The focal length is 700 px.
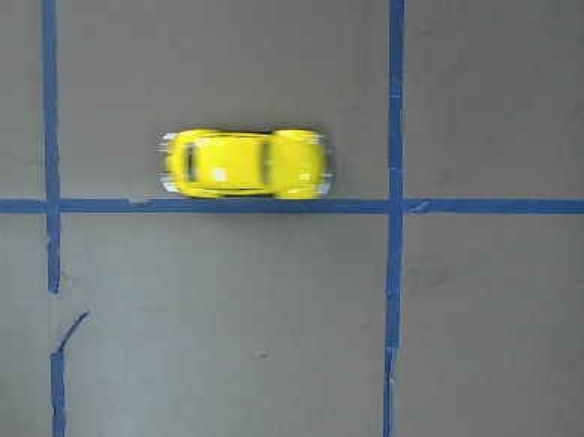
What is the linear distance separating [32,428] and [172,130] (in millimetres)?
247

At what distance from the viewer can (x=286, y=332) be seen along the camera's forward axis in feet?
1.663

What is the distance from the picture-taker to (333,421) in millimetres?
508

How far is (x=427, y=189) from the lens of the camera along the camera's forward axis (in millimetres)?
495

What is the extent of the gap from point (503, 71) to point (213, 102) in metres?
0.205

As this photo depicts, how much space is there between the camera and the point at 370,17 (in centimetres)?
49.1

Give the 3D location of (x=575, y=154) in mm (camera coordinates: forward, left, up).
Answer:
(487, -200, 45)

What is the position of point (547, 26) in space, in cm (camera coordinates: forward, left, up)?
(48.4, -17.7, 13.3)

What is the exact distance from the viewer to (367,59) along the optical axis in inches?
19.41

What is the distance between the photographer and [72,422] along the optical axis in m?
0.520

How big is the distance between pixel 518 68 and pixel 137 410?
0.371 m

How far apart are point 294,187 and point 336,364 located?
0.442 ft

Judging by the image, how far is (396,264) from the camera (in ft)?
1.638

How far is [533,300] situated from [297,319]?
0.171 m

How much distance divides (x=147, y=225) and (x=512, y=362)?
0.930 feet

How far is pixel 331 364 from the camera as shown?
506 millimetres

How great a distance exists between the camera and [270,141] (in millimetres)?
479

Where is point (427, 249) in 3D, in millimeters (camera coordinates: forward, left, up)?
(497, -97, -22)
